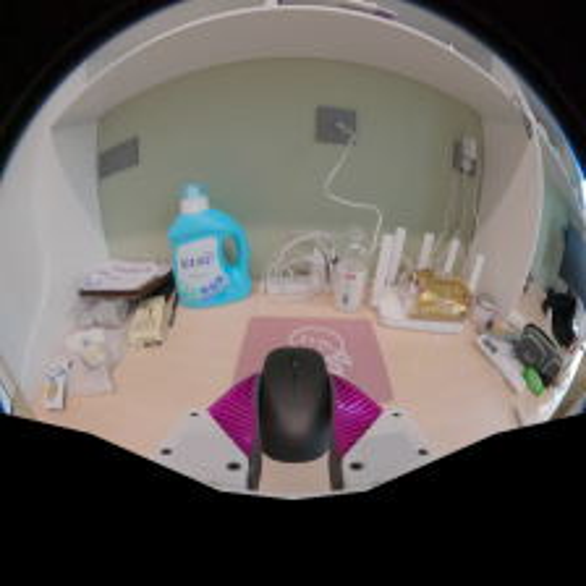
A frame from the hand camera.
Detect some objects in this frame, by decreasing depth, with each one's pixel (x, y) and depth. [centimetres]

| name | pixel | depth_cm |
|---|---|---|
| white cable | [283, 257] | 58.3 |
| white cable | [336, 241] | 54.9 |
| white cable | [461, 234] | 52.4 |
| white wifi router | [388, 304] | 47.8 |
| notebook | [119, 278] | 47.1 |
| blue detergent bottle | [200, 273] | 46.4 |
| clear plastic bottle | [351, 268] | 44.8 |
| small silver can | [485, 304] | 42.1 |
| gold foil package | [422, 294] | 42.0 |
| pink mouse pad | [351, 351] | 40.8 |
| yellow box | [147, 328] | 39.8 |

